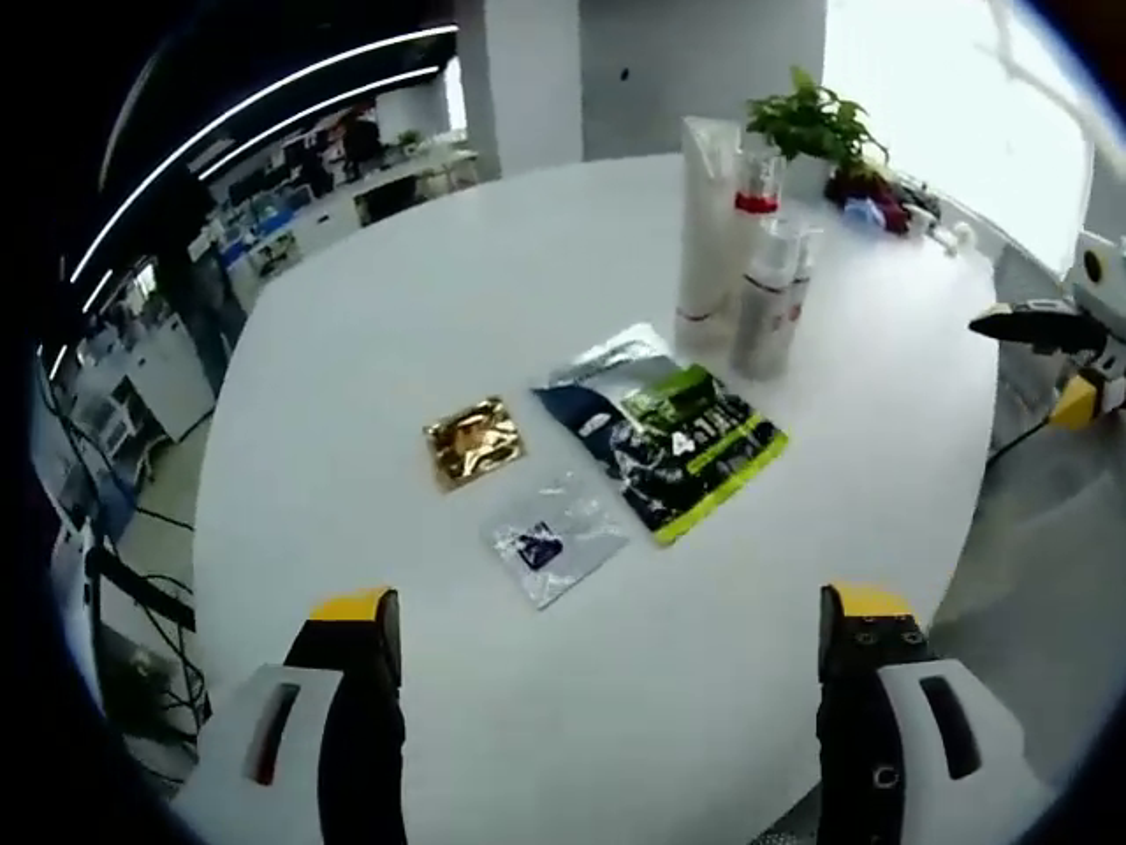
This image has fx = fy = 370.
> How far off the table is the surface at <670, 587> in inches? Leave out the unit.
0.0
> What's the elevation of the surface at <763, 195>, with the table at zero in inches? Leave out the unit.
5.1
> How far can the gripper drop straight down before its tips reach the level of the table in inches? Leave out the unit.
2.5
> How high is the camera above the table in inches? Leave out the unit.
7.6
